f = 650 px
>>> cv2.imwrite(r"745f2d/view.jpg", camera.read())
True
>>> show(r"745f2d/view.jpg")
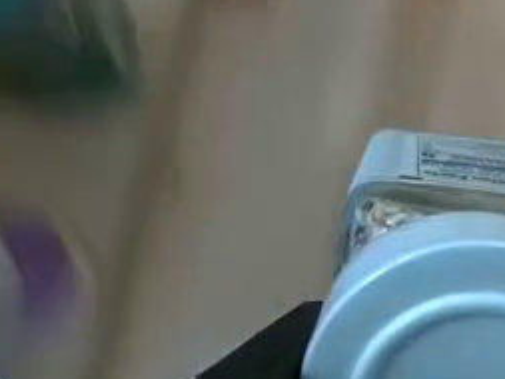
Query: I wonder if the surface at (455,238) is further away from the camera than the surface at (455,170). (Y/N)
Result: N
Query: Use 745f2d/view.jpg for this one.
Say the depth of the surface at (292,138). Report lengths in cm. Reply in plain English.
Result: 30.5 cm.
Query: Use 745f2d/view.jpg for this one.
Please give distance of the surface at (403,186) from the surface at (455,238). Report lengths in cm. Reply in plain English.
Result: Somewhere around 3.0 cm.
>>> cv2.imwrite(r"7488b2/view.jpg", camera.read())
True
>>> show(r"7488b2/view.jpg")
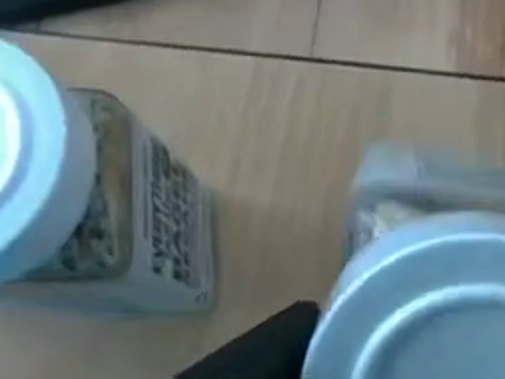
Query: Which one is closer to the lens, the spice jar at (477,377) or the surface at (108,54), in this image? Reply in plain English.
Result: The spice jar at (477,377) is closer to the camera.
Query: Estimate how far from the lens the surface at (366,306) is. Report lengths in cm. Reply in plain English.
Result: I'd say 7.9 cm.
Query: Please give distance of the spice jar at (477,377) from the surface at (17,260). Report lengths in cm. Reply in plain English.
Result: Estimated: 8.4 cm.
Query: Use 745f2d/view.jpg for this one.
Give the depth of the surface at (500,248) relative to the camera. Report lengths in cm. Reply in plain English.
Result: Looks like 7.2 cm.
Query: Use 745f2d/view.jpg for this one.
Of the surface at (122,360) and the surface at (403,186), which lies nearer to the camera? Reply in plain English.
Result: The surface at (403,186).
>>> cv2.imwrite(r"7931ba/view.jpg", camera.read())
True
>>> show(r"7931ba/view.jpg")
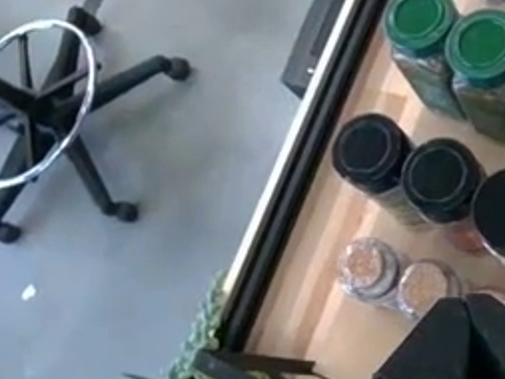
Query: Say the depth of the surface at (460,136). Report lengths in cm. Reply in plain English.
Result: Its depth is about 44.6 cm.
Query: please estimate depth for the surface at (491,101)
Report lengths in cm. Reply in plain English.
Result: About 35.9 cm from the camera.
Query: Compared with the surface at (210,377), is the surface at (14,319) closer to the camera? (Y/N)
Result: N
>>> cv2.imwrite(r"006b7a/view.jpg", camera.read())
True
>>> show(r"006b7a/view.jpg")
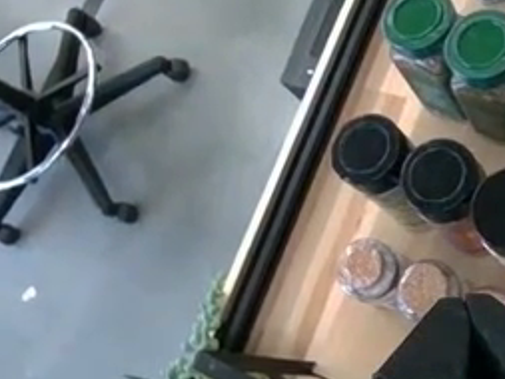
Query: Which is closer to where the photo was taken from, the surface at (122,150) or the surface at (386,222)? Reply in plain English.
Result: That's the surface at (386,222).
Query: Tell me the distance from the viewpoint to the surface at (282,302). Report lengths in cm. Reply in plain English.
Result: 53.8 cm from the camera.
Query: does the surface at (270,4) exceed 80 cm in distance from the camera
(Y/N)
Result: Y
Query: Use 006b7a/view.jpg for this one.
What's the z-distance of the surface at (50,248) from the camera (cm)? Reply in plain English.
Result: It's roughly 185.7 cm from the lens.
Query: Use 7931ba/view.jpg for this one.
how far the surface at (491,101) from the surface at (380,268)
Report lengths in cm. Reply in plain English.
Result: Around 12.0 cm, point to point.
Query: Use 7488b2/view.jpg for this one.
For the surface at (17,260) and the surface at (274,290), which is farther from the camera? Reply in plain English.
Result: My answer is the surface at (274,290).
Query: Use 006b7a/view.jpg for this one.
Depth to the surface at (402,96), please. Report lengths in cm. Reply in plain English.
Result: Close to 53.6 cm.
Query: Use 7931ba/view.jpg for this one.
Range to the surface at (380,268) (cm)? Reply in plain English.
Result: It's 38.6 cm away.
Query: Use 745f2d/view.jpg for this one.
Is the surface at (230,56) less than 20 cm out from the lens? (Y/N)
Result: N
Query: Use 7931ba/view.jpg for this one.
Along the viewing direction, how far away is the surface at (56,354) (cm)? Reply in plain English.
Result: The depth is 173.2 cm.
